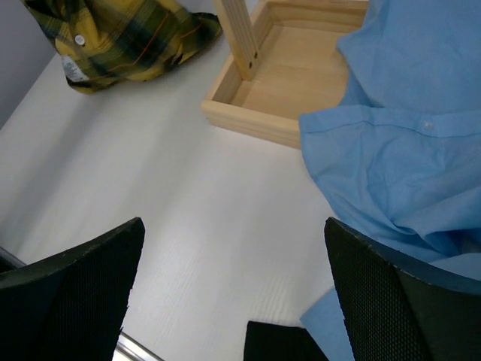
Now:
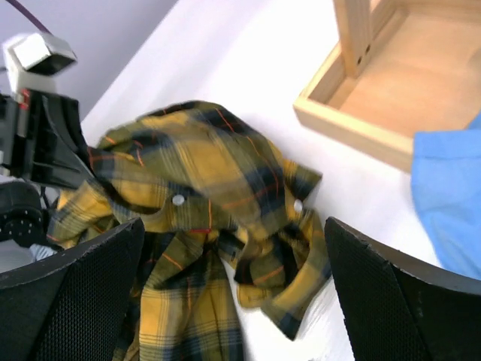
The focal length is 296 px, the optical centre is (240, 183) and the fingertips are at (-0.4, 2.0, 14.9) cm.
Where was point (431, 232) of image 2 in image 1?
[325, 191]
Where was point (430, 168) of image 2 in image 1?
[313, 140]
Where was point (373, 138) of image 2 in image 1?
[270, 125]
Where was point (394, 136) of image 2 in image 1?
[285, 121]
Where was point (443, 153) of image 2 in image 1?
[320, 128]
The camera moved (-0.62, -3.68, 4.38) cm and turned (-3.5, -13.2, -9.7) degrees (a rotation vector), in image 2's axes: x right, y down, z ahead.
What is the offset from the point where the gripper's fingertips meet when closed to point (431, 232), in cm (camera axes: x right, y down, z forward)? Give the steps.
In image 1: (325, 191)
Lens distortion: small
With the camera's turn undone = (325, 191) rotated by (3.5, 13.2, 9.7) degrees = (404, 195)
Disparity in y = 195 - 232 = -37 px
Pixels from centre = 195 - 183 = 12 px
Depth = (focal length × move down - pixels from centre × move ahead) / disparity = (296 × (-3.68) - 12 × 4.38) / (-37) = (-1089.28 - 52.56) / (-37) = -1141.84 / (-37) = 30.9 cm
Right of the camera ≈ 20.3 cm
Down from the camera ≈ 5.2 cm
From the fingertips = (right, down, depth) - fingertips = (20.3, 5.2, 30.9) - (-0.4, 2.0, 14.9) = (20.7, 3.2, 16.0) cm
Is that point where the fingertips would close? no
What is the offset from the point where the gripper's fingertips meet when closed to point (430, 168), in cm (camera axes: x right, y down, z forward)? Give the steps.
In image 1: (313, 140)
Lens distortion: small
With the camera's turn undone = (313, 140) rotated by (3.5, 13.2, 9.7) degrees = (401, 137)
Disparity in y = 137 - 168 = -31 px
Pixels from centre = 137 - 183 = -46 px
Depth = (focal length × move down - pixels from centre × move ahead) / disparity = (296 × (-3.68) - (-46) × 4.38) / (-31) = (-1089.28 - (-201.48)) / (-31) = -887.8 / (-31) = 28.6 cm
Right of the camera ≈ 18.6 cm
Down from the camera ≈ -1.5 cm
From the fingertips = (right, down, depth) - fingertips = (18.6, -1.5, 28.6) - (-0.4, 2.0, 14.9) = (19.0, -3.5, 13.7) cm
Is that point where the fingertips would close? no
